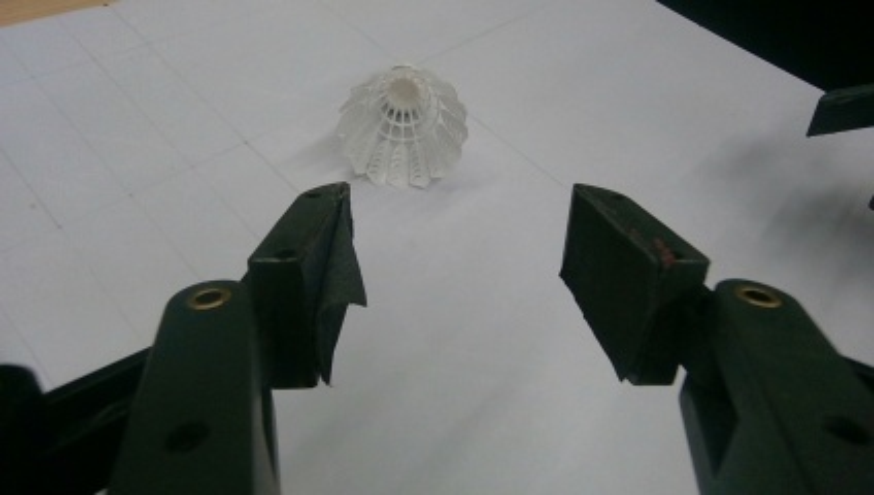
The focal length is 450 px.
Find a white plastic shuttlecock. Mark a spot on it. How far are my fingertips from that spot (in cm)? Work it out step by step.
Where the fingertips would meet: at (457, 228), depth ≈ 10.8 cm
White plastic shuttlecock: at (419, 137), depth ≈ 24.1 cm
Ahead = object depth - fingertip depth = 24.1 - 10.8 = 13.3 cm
Right of the fingertips ≈ -1.5 cm
Down from the fingertips ≈ -5.5 cm
Straight-line distance = √(ahead² + right² + down²) = √(13.3² + (-1.5)² + (-5.5)²) = 14.5 cm
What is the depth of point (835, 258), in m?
0.27
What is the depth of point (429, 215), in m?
0.23
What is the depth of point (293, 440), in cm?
16.0
